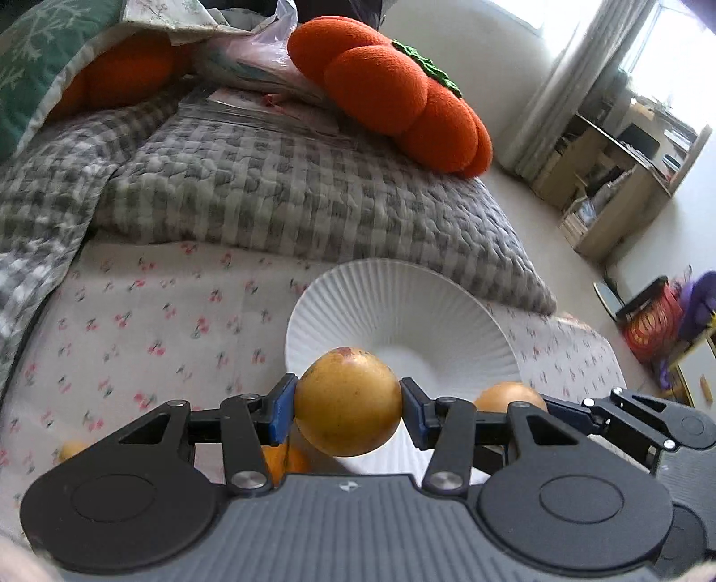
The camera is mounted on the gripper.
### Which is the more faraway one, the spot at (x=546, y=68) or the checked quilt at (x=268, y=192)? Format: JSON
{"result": "spot at (x=546, y=68)"}

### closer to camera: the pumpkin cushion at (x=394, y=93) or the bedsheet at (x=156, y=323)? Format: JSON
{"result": "bedsheet"}

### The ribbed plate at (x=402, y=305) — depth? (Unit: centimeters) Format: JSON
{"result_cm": 31.4}

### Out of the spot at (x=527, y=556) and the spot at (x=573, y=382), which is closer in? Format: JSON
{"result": "spot at (x=527, y=556)"}

